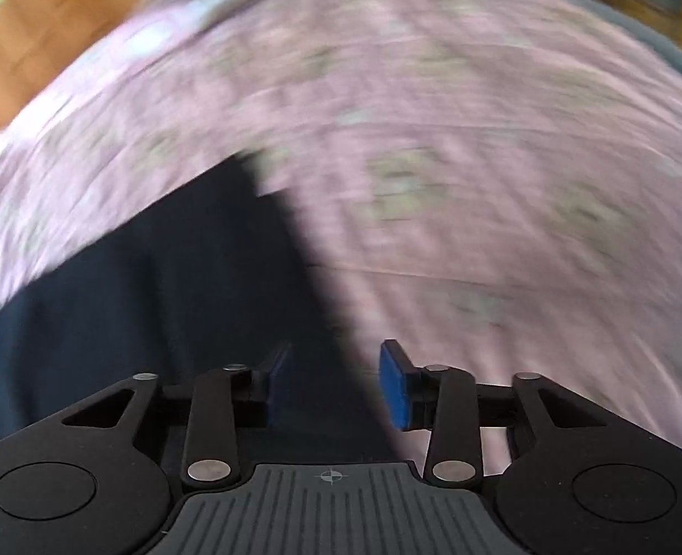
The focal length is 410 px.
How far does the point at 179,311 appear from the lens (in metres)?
0.24

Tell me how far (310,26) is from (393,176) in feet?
0.78

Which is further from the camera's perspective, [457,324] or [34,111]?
[34,111]

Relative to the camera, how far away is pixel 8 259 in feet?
1.05

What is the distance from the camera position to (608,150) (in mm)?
208

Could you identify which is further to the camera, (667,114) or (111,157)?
(111,157)

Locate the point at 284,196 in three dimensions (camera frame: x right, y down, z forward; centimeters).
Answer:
(-3.6, -5.2, 26.2)

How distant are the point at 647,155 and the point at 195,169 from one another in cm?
31.4

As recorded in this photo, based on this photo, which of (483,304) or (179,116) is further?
(179,116)

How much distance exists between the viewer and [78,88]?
1.361 ft

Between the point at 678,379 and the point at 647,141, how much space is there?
0.15 metres

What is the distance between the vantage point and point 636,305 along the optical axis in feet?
0.56

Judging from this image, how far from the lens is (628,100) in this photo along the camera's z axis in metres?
0.22

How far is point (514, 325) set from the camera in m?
0.19

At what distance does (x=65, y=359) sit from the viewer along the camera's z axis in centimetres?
23.7

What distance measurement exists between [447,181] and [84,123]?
434 millimetres

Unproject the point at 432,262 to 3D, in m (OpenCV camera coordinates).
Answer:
(0.048, -0.008, 0.213)

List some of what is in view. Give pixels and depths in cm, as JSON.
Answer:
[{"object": "pink patterned sheet", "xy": [494, 156], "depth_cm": 22.8}, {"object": "dark navy fabric garment", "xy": [117, 306], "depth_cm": 24.7}]
